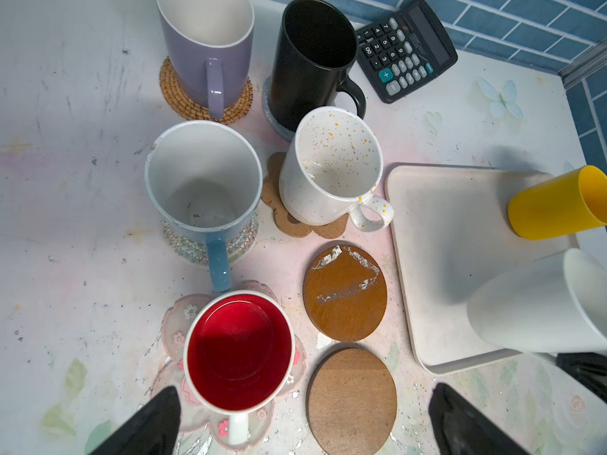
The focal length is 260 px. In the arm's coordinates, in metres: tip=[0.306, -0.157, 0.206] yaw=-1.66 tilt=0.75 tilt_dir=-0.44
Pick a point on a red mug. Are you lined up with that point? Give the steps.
Red mug: pixel (238, 351)
Where the gripper would land, going straight down: (245, 341)
Gap right in the picture: about -0.007 m
Gap up in the picture: about -0.009 m
Picture right, in the arm's axes = (cos(yaw), sin(yaw)) = (cos(-1.66), sin(-1.66)) = (-0.089, -0.996)
Picture up, in the arm's axes = (-sin(yaw), cos(yaw)) = (0.996, -0.089)
Move = gap right * picture right + gap up * picture up = -0.007 * (-0.089, -0.996) + (-0.009) * (0.996, -0.089) = (-0.008, 0.008) m
New position = tip + move = (0.306, -0.157) + (-0.008, 0.008) = (0.298, -0.149) m
Length of the move = sqrt((-0.008)^2 + 0.008^2) = 0.011 m
Lined up (within 0.02 m)? 0.011 < 0.02, so yes
